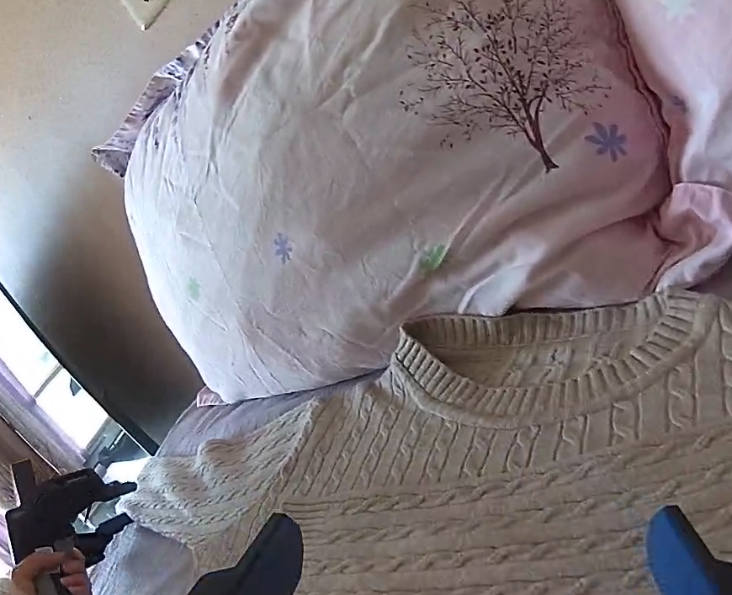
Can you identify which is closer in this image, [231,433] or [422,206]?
[422,206]

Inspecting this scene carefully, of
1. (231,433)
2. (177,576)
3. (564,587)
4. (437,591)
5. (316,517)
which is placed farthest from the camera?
(231,433)

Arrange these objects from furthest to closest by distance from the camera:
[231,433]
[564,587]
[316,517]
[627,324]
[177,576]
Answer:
[231,433] > [177,576] > [316,517] > [627,324] > [564,587]

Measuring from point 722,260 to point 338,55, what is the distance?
267 mm

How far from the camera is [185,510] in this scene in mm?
457

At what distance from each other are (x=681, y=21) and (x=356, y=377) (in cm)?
35.7

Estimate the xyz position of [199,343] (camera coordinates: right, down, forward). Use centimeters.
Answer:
(-17.1, 4.2, 51.3)

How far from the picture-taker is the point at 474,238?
31.9 centimetres

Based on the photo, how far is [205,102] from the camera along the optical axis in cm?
38.5

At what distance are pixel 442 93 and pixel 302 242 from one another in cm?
14.4

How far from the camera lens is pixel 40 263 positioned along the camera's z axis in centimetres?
90.8

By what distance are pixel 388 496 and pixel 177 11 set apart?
559mm

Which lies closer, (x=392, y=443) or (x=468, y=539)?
(x=468, y=539)

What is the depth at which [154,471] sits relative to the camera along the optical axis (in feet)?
1.945

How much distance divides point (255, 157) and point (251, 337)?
0.157m

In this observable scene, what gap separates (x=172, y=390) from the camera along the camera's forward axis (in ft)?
3.404

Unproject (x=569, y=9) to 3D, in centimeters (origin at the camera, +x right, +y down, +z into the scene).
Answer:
(11.0, -17.9, 26.2)

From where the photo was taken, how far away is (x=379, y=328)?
0.383 meters

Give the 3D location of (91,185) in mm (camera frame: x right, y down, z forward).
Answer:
(-454, -194, 752)

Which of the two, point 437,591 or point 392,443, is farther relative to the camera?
point 392,443

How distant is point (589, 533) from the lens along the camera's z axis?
0.189m

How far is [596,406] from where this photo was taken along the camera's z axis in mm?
246

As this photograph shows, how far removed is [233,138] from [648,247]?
0.300 metres
